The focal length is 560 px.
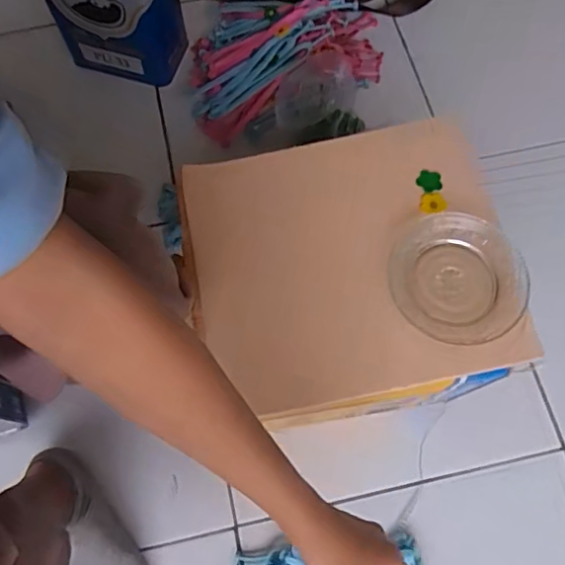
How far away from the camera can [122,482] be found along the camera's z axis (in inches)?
26.12

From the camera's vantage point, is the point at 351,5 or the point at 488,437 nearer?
the point at 488,437

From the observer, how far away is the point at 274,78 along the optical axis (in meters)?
0.775

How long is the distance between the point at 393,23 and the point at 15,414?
0.773 meters

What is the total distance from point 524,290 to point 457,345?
75mm

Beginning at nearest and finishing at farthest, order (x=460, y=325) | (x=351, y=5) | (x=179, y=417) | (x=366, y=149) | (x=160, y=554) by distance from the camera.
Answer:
(x=179, y=417) < (x=460, y=325) < (x=366, y=149) < (x=160, y=554) < (x=351, y=5)

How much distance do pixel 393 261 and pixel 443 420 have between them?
0.964 ft

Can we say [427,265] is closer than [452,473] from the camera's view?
Yes

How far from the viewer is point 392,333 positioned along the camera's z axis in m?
0.478

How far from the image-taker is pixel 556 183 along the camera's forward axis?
33.18 inches

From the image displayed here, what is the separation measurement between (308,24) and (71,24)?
0.328 meters

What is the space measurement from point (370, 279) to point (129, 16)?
1.574 ft

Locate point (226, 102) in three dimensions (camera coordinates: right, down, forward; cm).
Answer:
(-8.0, -25.9, 79.1)

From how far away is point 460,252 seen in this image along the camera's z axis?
1.620 feet

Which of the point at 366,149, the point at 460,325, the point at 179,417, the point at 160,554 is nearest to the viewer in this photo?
the point at 179,417

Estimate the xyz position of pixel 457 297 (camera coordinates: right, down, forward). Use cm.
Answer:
(14.8, 1.2, 48.1)

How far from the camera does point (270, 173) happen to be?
0.528 m

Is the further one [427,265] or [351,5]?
[351,5]

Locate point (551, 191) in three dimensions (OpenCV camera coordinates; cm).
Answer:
(40.0, -13.7, 84.5)

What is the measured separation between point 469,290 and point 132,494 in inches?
17.59

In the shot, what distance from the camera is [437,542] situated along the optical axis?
649mm

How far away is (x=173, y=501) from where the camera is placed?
25.97 inches

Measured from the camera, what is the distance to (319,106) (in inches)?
30.64
